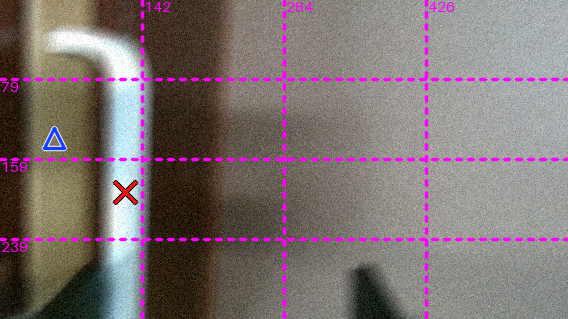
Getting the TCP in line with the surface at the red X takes 3 cm left and 4 cm up.
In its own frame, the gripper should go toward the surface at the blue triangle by 6 cm left and 6 cm up.
